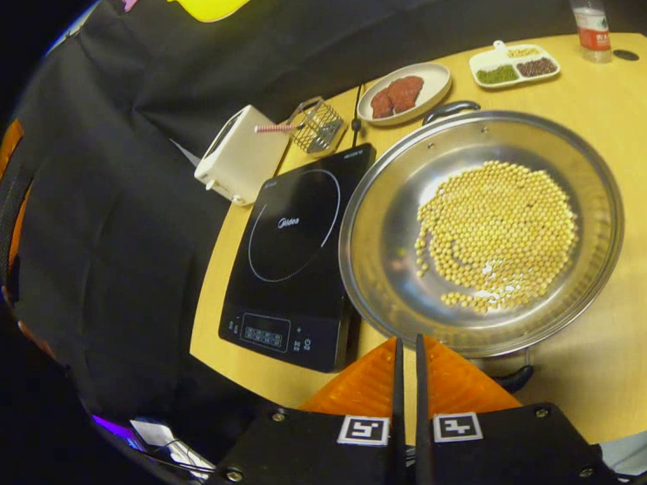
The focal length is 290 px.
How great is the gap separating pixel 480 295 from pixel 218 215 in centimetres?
107.4

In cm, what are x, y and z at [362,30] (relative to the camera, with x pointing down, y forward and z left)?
(-54.8, 46.9, -4.3)

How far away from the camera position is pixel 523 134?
20.5cm

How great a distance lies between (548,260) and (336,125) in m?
0.505

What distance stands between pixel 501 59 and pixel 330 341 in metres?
0.608

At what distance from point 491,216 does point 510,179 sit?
5.1 cm

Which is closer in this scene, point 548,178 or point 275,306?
point 548,178

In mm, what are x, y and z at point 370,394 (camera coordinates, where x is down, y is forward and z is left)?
(65, 90, -13)

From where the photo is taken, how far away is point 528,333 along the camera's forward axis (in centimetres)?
15.2

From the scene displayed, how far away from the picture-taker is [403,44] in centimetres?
48.2

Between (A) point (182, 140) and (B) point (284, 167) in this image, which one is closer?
(B) point (284, 167)

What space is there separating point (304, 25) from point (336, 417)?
29.57 inches

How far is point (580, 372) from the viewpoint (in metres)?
0.140

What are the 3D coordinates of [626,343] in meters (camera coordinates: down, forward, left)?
(0.113, 0.116, -0.244)

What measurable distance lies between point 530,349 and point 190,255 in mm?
1349

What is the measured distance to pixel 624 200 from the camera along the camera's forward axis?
0.158 meters

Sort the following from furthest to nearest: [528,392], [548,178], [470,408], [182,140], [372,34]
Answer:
[182,140]
[372,34]
[548,178]
[528,392]
[470,408]

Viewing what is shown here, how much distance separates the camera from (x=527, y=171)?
21.4 cm

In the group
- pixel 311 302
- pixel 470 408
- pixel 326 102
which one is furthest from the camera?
pixel 326 102

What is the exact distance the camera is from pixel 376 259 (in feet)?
0.940

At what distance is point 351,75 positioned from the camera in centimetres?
61.5

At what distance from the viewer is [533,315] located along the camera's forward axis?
167mm

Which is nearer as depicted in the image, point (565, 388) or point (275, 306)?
point (565, 388)
